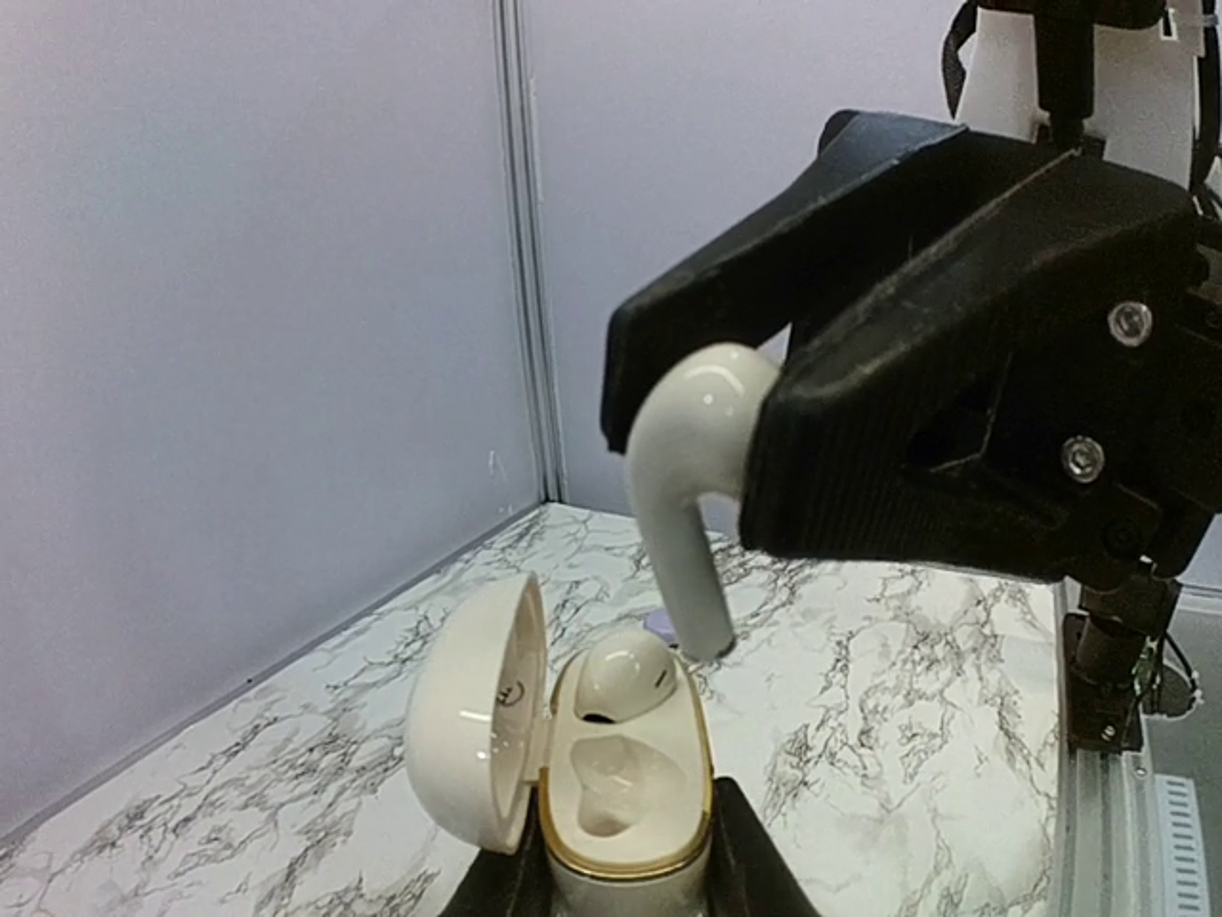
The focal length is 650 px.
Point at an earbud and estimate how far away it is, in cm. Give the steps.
Position in the image: (631, 677)
Edge pixels: (579, 676), (676, 676)
Size in the image = 676 − 579 = 97 px
Real size ≈ 1.5 cm
Depth = focal length × real size ÷ size in the image = 650 × 1.5 ÷ 97 = 10.1 cm
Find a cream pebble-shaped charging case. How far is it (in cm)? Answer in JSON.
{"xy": [625, 788], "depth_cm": 7.8}
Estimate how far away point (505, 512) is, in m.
0.93
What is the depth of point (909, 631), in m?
0.58
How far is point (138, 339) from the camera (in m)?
0.46
